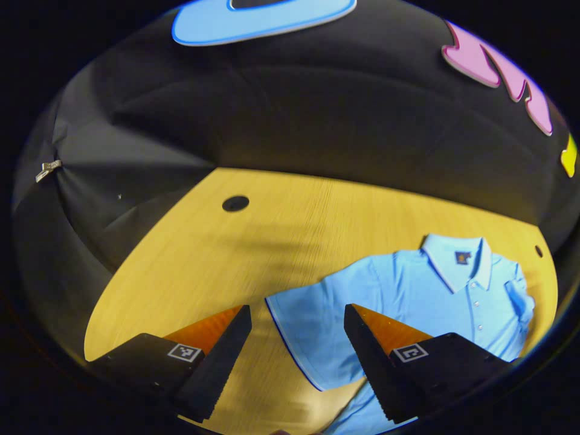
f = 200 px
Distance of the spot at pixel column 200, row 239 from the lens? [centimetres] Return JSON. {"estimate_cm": 29.2}
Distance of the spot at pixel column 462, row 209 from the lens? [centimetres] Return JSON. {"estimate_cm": 32.8}
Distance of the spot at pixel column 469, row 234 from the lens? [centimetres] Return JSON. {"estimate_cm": 26.7}
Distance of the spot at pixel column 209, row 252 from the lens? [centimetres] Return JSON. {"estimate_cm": 27.2}
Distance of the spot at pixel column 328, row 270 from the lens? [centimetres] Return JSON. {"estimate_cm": 24.0}
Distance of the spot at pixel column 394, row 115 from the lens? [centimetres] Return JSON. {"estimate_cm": 22.5}
